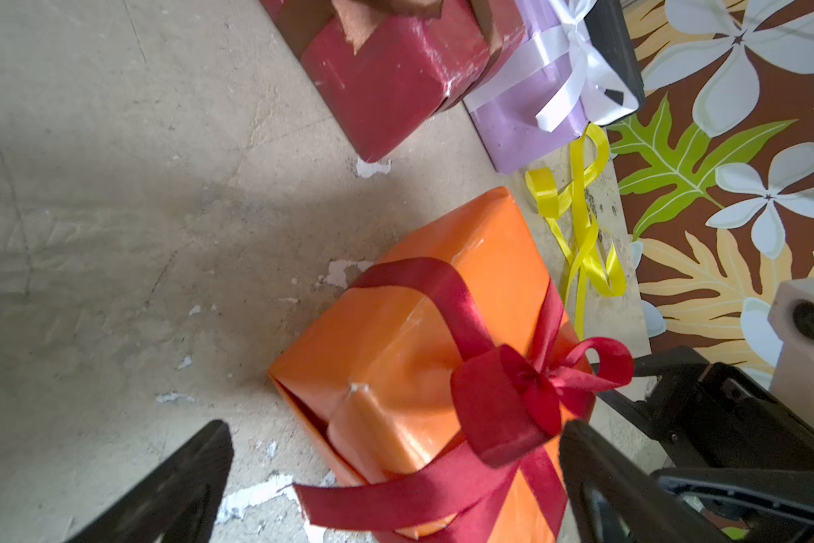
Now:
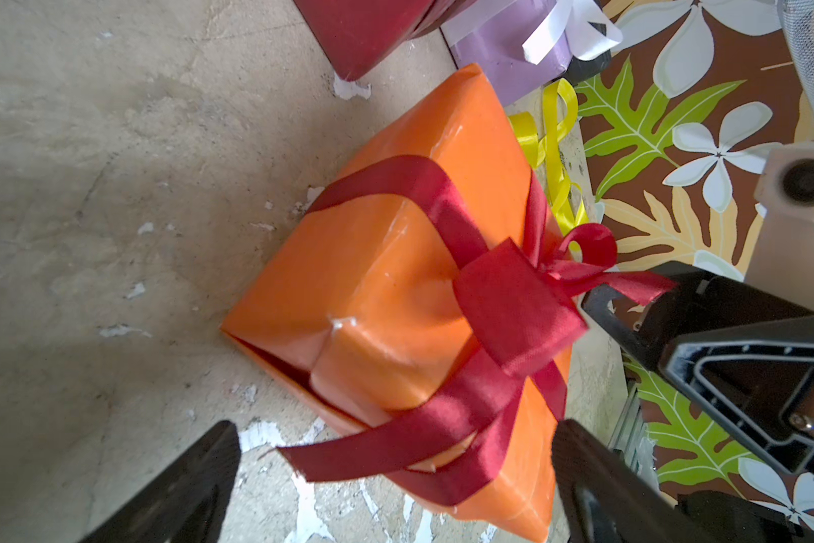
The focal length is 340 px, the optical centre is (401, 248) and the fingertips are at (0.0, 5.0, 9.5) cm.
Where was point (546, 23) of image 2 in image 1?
[559, 95]
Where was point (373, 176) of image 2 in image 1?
[401, 270]
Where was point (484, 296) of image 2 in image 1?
[473, 393]
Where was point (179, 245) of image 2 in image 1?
[219, 322]
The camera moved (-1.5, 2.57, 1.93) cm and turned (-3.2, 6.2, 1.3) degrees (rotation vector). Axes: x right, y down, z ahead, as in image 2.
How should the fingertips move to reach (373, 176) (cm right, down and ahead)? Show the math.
Same point in image 1: (401, 270)
Lens distortion: small
Corrected for the turn = (401, 270) rotated by (3.2, -6.2, -1.3) degrees = (364, 251)
Parallax in y = 251 − 176 = 75 px
Pixels from centre = 251 − 248 = 3 px
Depth = (focal length × move down − pixels from centre × move ahead) / parallax = (340 × 2.57 − 3 × 1.93) / 75 = (873.8 − 5.79) / 75 = 868.01 / 75 = 11.6 cm
Right of the camera ≈ -1.0 cm
Down from the camera ≈ -2.3 cm
Offset = (right, down, depth) − fingertips = (-1.0, -2.3, 11.6) − (0.0, 5.0, 9.5) = (-1.0, -7.3, 2.1) cm
If I closed now, would that point be between the fingertips? no
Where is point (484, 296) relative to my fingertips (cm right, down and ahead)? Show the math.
Same point in image 1: (473, 393)
Lens distortion: small, but non-square pixels can throw off triangulation
Estimated depth ≈ 10.0 cm
Right of the camera = (x − centre x) × depth / focal length = (484 − 401) × 10.0 / 340 = 2.4 cm
Down from the camera = (y − centre y) × depth / focal length = (296 − 248) × 10.0 / 340 = 1.4 cm
Offset = (right, down, depth) − fingertips = (2.4, 1.4, 10.0) − (0.0, 5.0, 9.5) = (2.4, -3.6, 0.5) cm
If I closed now, would that point be between the fingertips? no
